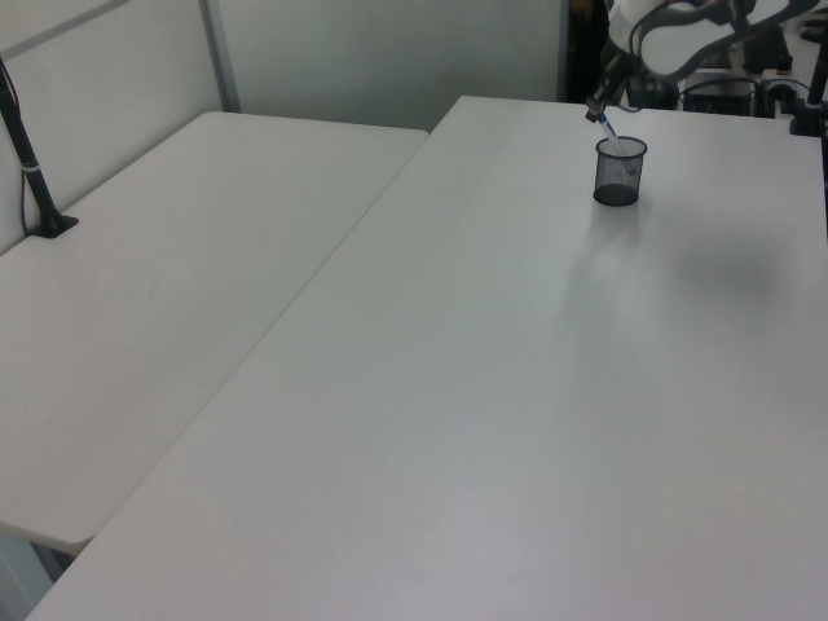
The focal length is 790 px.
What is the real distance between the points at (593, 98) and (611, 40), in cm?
9.5
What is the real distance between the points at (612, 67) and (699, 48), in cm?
22.9
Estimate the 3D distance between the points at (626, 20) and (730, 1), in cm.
21.5
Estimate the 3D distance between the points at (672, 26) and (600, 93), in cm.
24.5
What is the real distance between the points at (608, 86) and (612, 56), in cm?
5.2
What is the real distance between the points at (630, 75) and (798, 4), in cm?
34.3
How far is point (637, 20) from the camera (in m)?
1.176
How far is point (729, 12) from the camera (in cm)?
99.9
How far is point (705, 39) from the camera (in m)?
1.036
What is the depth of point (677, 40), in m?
1.055
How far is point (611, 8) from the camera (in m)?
1.242
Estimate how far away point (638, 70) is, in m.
1.267
